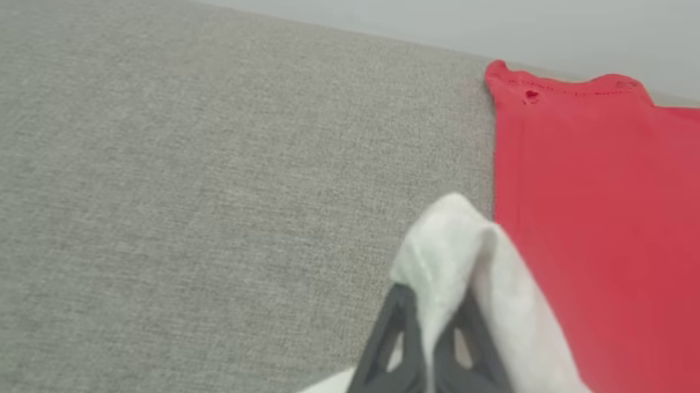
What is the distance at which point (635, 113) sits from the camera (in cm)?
31.3

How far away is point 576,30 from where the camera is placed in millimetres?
523

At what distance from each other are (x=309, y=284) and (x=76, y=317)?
0.068 metres

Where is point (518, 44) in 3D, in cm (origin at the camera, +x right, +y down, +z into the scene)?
(16.2, -14.8, 54.2)

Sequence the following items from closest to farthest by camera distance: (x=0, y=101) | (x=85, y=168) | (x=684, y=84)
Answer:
(x=85, y=168) → (x=0, y=101) → (x=684, y=84)

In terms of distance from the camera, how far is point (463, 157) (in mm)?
259

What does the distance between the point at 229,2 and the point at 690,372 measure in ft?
1.723

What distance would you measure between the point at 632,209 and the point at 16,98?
0.896ft

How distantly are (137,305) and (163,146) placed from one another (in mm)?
84

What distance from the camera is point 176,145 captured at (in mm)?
251

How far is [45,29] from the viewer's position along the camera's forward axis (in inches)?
13.06

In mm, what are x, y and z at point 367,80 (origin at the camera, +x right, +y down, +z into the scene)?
(10, -62, 315)

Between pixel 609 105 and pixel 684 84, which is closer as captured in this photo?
pixel 609 105

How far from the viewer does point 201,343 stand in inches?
6.87

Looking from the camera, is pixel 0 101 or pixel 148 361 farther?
pixel 0 101

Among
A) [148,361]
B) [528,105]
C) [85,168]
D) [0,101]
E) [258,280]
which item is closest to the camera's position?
[148,361]

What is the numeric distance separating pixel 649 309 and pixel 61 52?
29.6 cm

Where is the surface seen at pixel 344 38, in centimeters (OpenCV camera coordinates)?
(-0.2, -9.6, 36.4)

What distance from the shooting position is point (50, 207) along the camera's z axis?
0.217m

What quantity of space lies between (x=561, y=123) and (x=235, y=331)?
0.207 metres

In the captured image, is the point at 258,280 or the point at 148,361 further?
the point at 258,280

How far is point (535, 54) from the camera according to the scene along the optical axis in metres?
0.543

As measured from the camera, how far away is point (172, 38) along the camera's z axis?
1.103 ft
